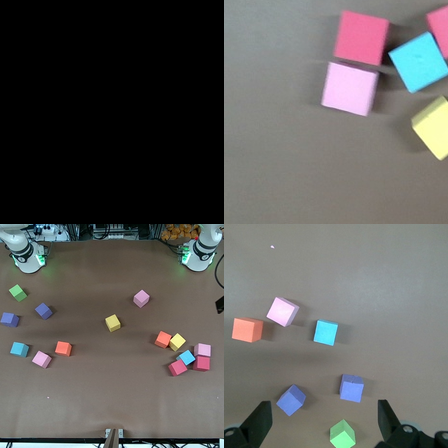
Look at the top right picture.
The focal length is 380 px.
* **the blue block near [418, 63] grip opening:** 6.0 cm
